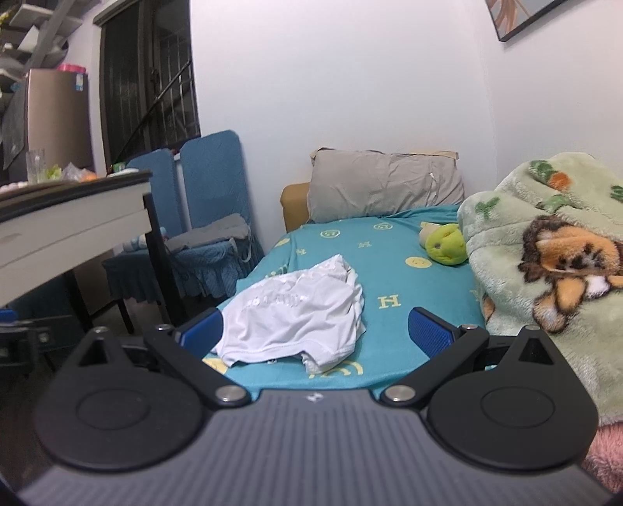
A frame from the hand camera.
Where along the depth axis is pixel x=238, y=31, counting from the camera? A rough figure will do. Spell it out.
one hundred twenty-four centimetres
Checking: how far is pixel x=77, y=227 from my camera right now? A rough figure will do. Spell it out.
fifty-four centimetres
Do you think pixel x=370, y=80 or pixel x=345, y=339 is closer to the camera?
pixel x=345, y=339
